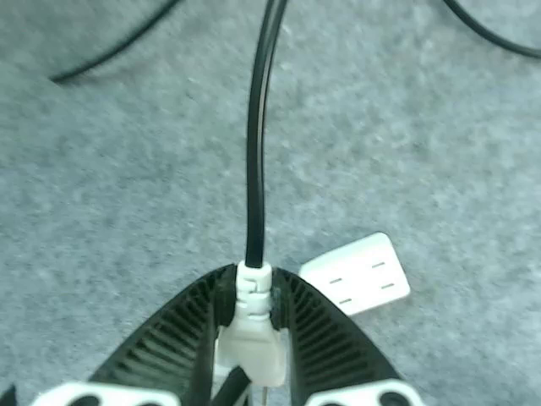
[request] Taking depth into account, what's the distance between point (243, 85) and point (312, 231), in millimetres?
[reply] About 81 mm.
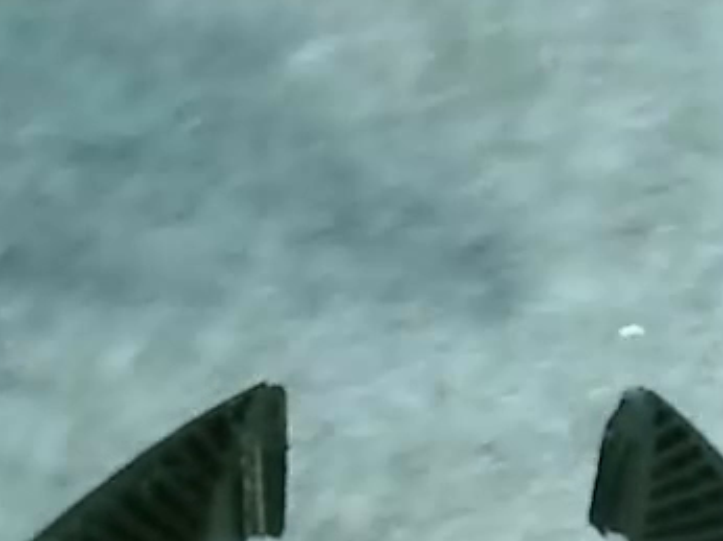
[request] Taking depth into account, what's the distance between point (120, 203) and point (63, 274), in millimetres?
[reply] About 14 mm.
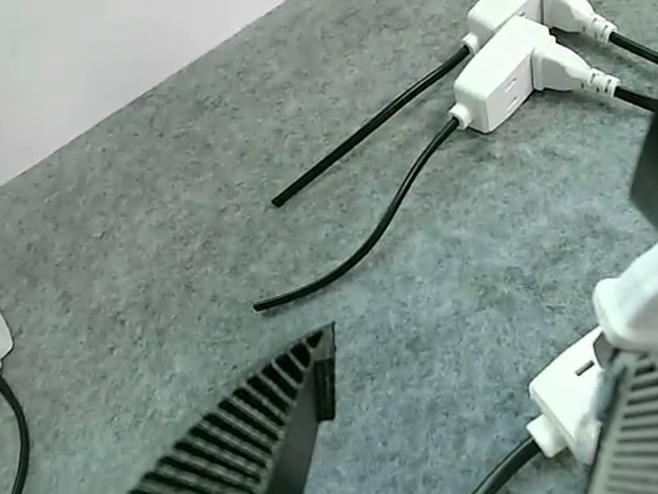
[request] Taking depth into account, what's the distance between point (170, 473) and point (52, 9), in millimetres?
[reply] About 373 mm.
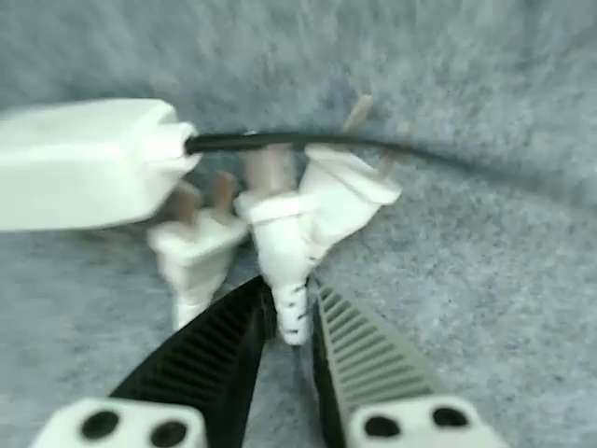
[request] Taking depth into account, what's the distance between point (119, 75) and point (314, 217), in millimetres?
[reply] About 62 mm.
